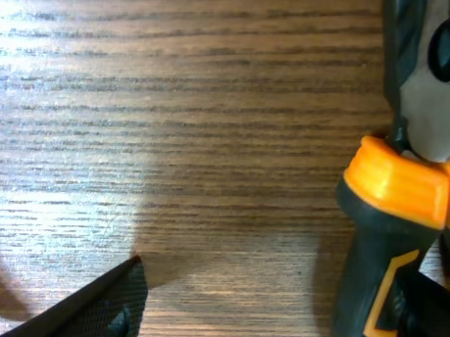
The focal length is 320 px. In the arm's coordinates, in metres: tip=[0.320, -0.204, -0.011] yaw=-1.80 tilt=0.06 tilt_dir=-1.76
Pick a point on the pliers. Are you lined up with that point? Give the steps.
Pliers: at (444, 180)
Spot straight below the gripper: (265, 271)
Gap right in the picture ~ 0.035 m
Gap up in the picture ~ 0.041 m
Picture right, in the arm's axes = (cos(yaw), sin(yaw)) = (cos(-1.80), sin(-1.80)) = (-0.227, -0.974)
Picture up, in the arm's axes = (-sin(yaw), cos(yaw)) = (0.974, -0.227)
Move = gap right * picture right + gap up * picture up = 0.035 * (-0.227, -0.974) + 0.041 * (0.974, -0.227) = (0.032, -0.043) m
New position = tip + move = (0.320, -0.204) + (0.032, -0.043) = (0.352, -0.247) m
Distance to move = sqrt(0.032**2 + (-0.043)**2) = 0.054 m
Lined up (within 0.02 m)? 0.054 >= 0.02, so no
